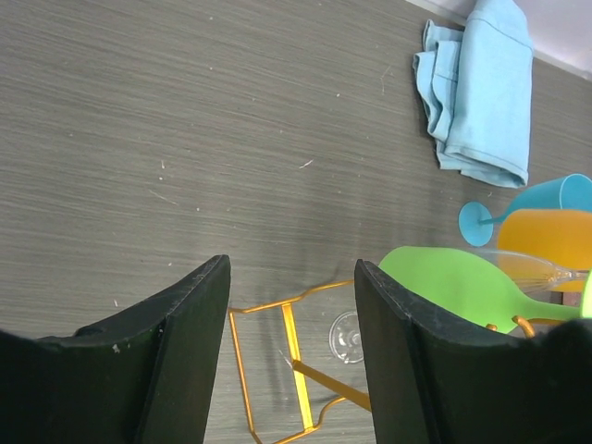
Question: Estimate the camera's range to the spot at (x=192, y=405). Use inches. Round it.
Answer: 4 in

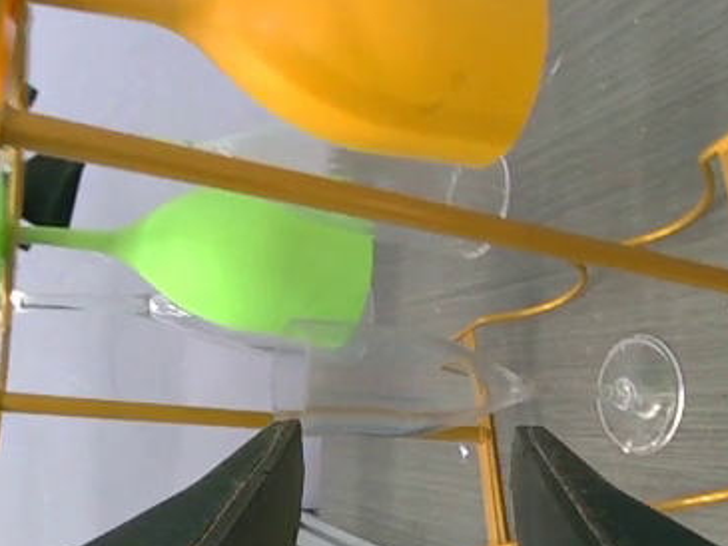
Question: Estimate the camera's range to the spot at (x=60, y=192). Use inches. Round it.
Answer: 22 in

